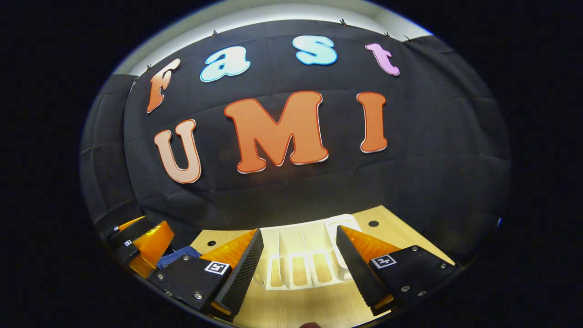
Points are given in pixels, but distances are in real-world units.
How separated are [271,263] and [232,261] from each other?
0.454 meters

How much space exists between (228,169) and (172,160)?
11.31 inches

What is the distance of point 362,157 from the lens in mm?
552

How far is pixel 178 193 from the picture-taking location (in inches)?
23.81

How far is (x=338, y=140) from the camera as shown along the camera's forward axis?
0.515m

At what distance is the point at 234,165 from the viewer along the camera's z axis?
1.726 ft

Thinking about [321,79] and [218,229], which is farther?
[218,229]

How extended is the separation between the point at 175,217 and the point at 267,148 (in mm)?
669

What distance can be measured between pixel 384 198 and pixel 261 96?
0.765m

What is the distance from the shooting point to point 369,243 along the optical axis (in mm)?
94

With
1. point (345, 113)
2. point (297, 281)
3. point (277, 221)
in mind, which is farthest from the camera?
point (277, 221)

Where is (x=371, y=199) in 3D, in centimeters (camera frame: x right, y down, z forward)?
(40.7, 11.8, 64.2)

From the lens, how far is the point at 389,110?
48.3 centimetres

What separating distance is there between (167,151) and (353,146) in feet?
2.581

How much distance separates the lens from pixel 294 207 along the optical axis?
0.613 meters

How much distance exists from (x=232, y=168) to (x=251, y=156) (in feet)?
0.307

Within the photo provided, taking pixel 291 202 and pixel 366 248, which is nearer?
pixel 366 248

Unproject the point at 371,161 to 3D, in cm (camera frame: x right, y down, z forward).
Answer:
(35.5, -8.4, 56.3)

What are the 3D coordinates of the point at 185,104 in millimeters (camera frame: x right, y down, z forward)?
(-408, -334, 418)

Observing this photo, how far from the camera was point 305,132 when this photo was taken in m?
0.488

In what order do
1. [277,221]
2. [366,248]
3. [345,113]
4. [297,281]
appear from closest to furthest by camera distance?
[366,248] < [297,281] < [345,113] < [277,221]

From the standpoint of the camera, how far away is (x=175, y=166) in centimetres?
52.1
